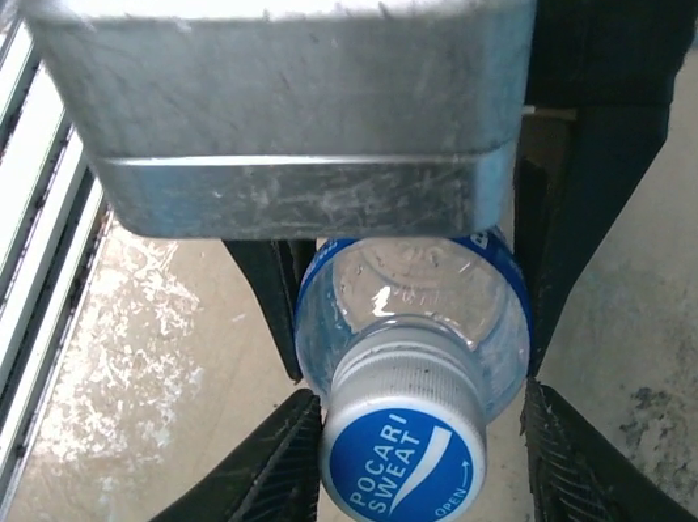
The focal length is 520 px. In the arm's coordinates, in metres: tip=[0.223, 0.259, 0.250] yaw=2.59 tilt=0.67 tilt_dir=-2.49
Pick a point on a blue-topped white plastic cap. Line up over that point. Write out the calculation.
Blue-topped white plastic cap: at (404, 452)
Going straight down, the gripper lands at: (424, 413)
Gap right in the image ≈ -0.005 m
Gap up in the image ≈ -0.005 m
Image right, in the arm's axes = (cos(yaw), sin(yaw)) = (cos(2.59), sin(2.59)) = (-0.852, 0.524)
Image up, in the arm's axes = (-sin(yaw), cos(yaw)) = (-0.524, -0.852)
Move = gap right * image right + gap up * image up = -0.005 * (-0.852, 0.524) + (-0.005) * (-0.524, -0.852) = (0.007, 0.002) m
Target = tip + move = (0.223, 0.259) + (0.007, 0.002) = (0.230, 0.261) m
Distance to move = sqrt(0.007^2 + 0.002^2) = 0.007 m
Lined up already (within 0.02 m)? 0.007 < 0.02, so yes
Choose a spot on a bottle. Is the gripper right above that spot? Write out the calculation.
Bottle: at (414, 323)
Going straight down, the gripper lands at: (424, 413)
Gap right in the image ≈ 0.002 m
Gap up in the image ≈ 0.016 m
Image right, in the arm's axes = (cos(yaw), sin(yaw)) = (cos(2.59), sin(2.59)) = (-0.852, 0.524)
Image up, in the arm's axes = (-sin(yaw), cos(yaw)) = (-0.524, -0.852)
Move = gap right * image right + gap up * image up = 0.002 * (-0.852, 0.524) + 0.016 * (-0.524, -0.852) = (-0.010, -0.013) m
Target = tip + move = (0.223, 0.259) + (-0.010, -0.013) = (0.213, 0.246) m
Distance to move = sqrt((-0.010)^2 + (-0.013)^2) = 0.016 m
Lined up (within 0.02 m)? 0.016 < 0.02, so yes
